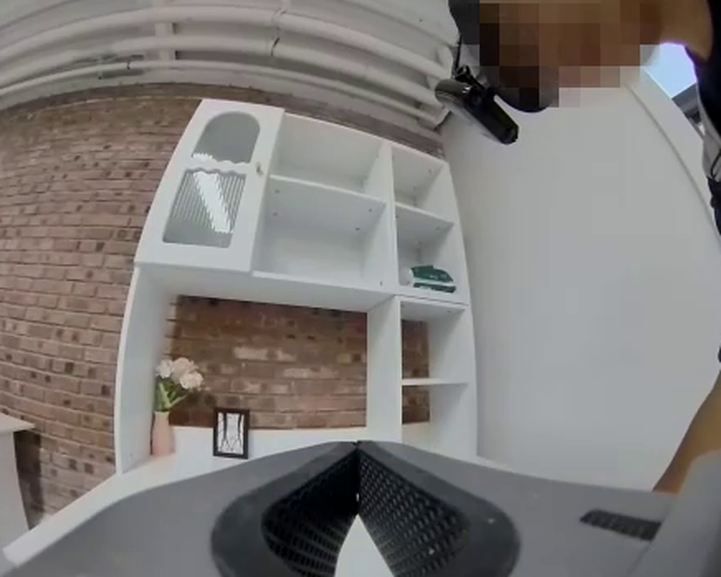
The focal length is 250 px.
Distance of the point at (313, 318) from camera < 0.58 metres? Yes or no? no
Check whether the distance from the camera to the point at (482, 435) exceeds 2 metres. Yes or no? no
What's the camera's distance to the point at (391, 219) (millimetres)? 831
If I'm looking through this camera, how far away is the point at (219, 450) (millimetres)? 596
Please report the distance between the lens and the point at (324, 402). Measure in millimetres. 858
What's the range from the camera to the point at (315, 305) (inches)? 34.1
